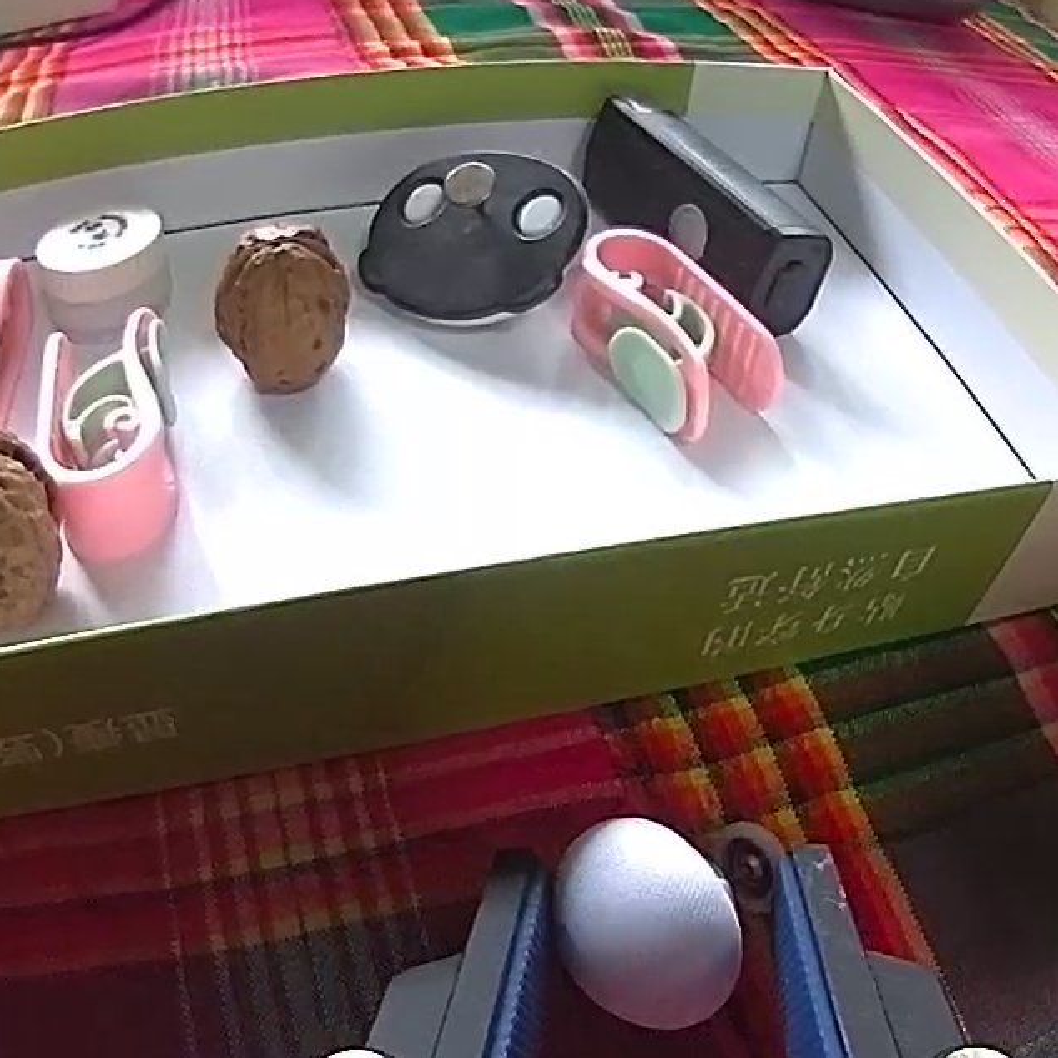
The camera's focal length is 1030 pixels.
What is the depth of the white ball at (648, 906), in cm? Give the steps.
True size ~ 2.4 cm
Opposite edges: (643, 818), (656, 1028)
Size in pixels = sqrt((656 - 643)**2 + (1028 - 818)**2) = 210 px
Depth = focal length * true size / size in pixels = 1030 * 2.4 / 210 = 11.8 cm
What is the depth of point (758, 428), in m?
0.192
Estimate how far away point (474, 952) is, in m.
0.098
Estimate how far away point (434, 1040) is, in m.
0.085
